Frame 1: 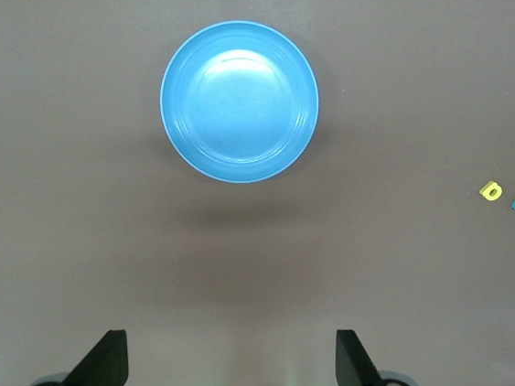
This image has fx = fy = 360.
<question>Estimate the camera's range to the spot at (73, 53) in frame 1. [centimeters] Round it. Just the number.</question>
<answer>44</answer>
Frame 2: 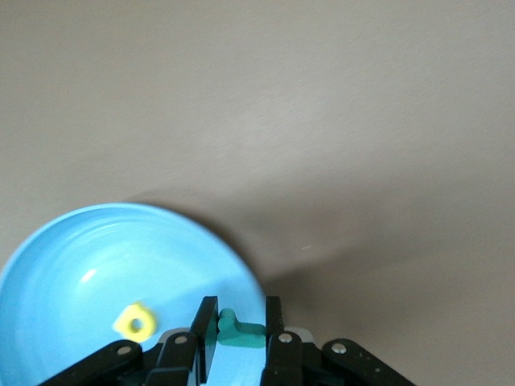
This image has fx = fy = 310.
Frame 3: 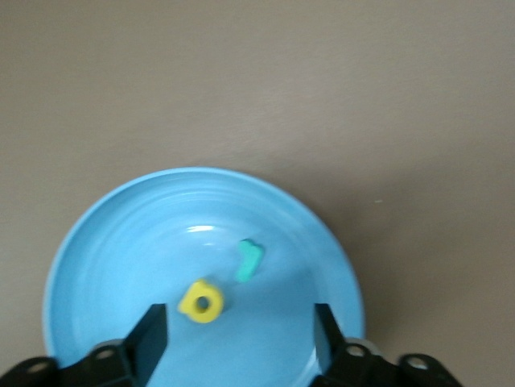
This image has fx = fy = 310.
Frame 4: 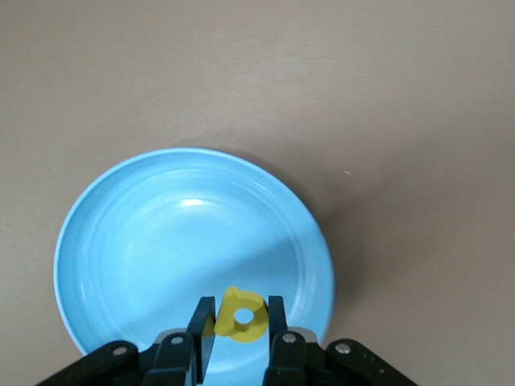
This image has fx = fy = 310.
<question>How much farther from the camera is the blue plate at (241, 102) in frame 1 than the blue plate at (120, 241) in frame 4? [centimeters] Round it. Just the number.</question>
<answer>23</answer>
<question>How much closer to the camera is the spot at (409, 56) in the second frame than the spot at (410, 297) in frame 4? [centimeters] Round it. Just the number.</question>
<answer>4</answer>
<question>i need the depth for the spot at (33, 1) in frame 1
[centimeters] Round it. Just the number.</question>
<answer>42</answer>
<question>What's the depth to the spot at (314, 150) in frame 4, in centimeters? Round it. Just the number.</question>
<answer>22</answer>
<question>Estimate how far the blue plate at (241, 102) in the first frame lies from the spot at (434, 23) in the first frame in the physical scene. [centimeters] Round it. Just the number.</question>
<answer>26</answer>
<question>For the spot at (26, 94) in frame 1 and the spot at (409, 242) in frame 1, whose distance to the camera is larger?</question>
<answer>spot at (409, 242) in frame 1</answer>
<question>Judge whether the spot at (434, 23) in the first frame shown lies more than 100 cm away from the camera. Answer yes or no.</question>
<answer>no</answer>
